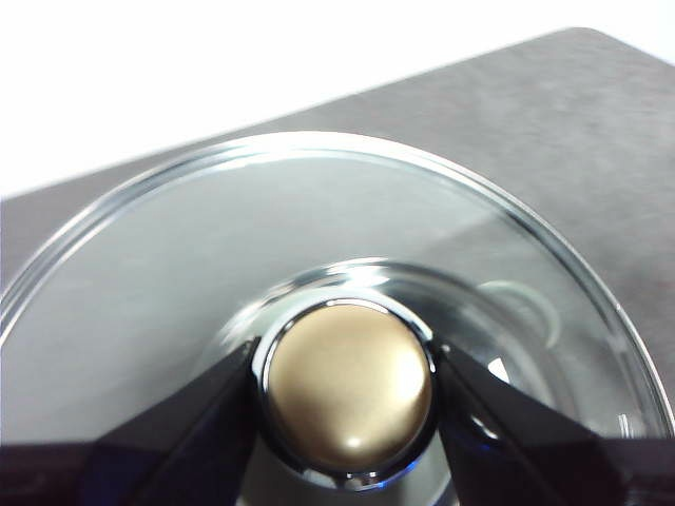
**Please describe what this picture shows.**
The picture shows a close view of a clear, metal-rimmed lid whose tan-topped, silver-edged knob sits between dark gripper fingers, with a grey surface and a bright white area behind it.

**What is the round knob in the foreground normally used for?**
Lifting the lid by hand.

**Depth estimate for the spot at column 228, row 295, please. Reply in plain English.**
About 52 cm.

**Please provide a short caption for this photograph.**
A gripper holds a transparent lid by its round knob.

